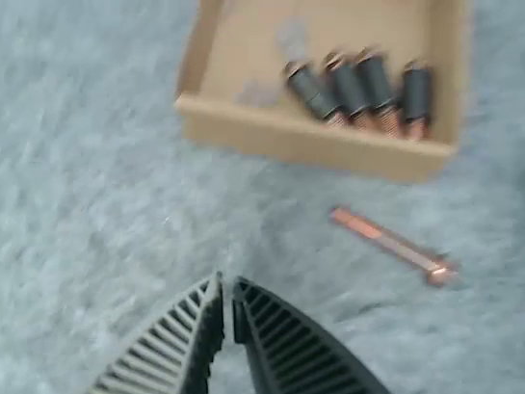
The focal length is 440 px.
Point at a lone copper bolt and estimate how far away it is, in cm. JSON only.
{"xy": [391, 247], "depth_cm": 22.8}
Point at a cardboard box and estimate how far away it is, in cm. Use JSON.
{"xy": [255, 138], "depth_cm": 22.9}
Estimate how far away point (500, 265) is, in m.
0.225
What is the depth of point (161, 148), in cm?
24.7
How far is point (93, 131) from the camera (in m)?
0.243
